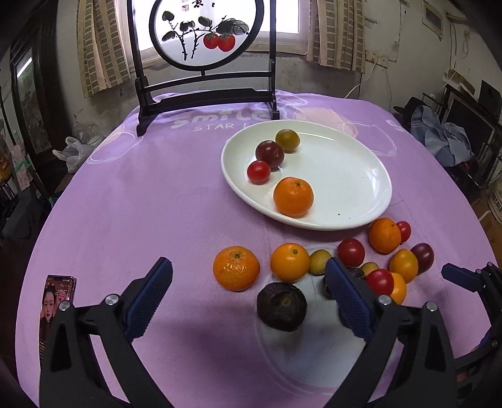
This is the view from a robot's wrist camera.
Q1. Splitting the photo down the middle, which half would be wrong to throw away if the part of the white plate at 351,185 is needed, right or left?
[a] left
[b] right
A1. [b] right

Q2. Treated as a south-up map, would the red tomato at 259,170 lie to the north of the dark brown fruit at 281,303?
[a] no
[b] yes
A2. [a] no

